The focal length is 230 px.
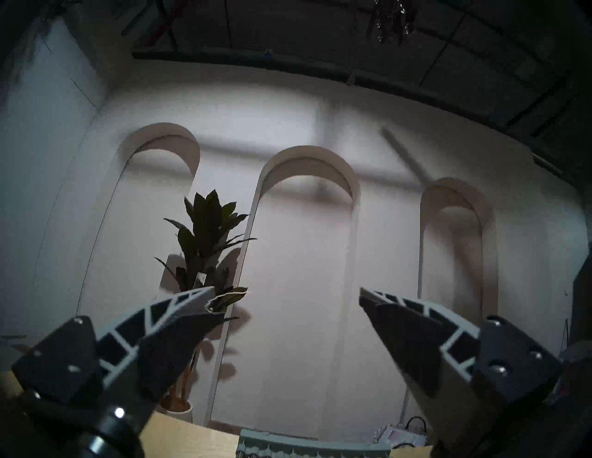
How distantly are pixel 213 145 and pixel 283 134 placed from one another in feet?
1.903

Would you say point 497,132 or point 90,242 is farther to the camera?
point 497,132

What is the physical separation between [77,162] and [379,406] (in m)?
3.073

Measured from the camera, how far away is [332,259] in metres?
1.760

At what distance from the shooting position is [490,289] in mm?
1637

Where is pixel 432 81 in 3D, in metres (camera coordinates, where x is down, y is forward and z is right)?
(-2.559, 3.442, 2.474)

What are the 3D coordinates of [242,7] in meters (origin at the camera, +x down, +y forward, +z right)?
(-3.367, 2.855, -0.733)

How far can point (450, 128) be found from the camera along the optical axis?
198.1 centimetres

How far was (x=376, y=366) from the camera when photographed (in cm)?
139.0

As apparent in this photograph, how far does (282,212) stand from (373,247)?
75.4 cm

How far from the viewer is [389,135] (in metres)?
1.897

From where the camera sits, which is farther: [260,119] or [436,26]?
[436,26]

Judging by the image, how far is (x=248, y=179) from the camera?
1.701 meters

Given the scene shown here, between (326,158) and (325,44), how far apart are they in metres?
2.757

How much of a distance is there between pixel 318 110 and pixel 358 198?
2.858 ft

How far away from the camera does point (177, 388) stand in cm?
124.5

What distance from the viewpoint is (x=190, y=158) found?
1929mm

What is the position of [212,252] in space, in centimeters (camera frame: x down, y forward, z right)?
(16.2, 140.1, -49.2)

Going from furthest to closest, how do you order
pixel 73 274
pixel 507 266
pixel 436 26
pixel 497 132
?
pixel 436 26, pixel 497 132, pixel 507 266, pixel 73 274

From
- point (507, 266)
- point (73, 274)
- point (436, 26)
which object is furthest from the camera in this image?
point (436, 26)

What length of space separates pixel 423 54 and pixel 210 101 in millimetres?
3466

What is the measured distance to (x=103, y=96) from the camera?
179.1cm

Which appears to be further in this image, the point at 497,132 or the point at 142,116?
the point at 497,132
